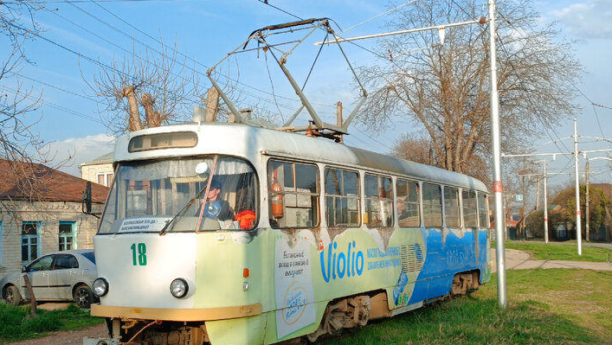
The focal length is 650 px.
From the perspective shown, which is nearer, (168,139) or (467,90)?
(168,139)

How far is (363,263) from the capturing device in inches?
378

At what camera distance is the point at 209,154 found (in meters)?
7.32

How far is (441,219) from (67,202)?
595 inches

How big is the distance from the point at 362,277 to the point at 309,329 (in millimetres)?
1581

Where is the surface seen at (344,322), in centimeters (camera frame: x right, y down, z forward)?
(56, 219, 934)

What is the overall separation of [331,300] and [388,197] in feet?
8.31

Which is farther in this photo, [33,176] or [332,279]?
[33,176]

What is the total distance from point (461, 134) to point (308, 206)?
18377mm

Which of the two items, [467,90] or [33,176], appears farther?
[467,90]

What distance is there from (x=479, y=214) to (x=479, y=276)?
1.57 metres

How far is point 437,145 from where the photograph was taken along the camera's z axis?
27.0 meters

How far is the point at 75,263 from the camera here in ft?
53.1

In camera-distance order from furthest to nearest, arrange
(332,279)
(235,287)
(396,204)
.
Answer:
1. (396,204)
2. (332,279)
3. (235,287)

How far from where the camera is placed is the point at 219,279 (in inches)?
272

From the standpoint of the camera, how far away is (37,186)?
53.7 ft

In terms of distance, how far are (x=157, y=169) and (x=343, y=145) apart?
10.2ft

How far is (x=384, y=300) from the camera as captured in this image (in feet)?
34.0

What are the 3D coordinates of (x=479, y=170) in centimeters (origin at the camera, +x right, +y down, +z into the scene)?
(780, -6, 2980)

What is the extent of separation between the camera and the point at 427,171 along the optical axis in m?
12.7

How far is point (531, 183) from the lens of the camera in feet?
254

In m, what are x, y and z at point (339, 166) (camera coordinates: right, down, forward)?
(0.47, -0.08, 9.20)

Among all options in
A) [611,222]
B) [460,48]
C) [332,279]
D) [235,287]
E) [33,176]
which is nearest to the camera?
[235,287]
